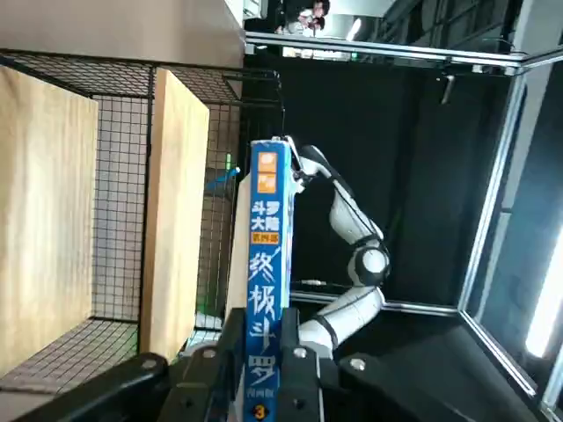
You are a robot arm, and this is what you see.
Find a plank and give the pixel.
(177, 202)
